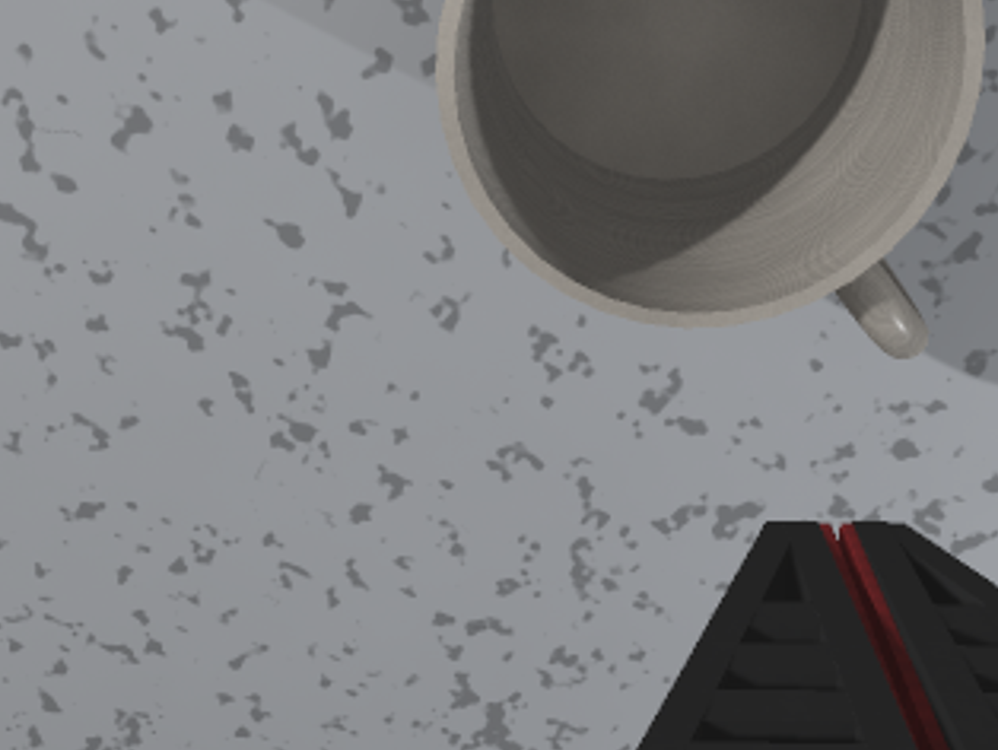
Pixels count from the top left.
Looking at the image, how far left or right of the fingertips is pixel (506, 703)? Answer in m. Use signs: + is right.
-0.043

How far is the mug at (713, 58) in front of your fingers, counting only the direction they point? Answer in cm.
17.8

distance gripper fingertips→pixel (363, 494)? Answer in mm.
233

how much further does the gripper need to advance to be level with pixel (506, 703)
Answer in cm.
19.4

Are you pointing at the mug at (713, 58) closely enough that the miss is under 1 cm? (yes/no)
No.

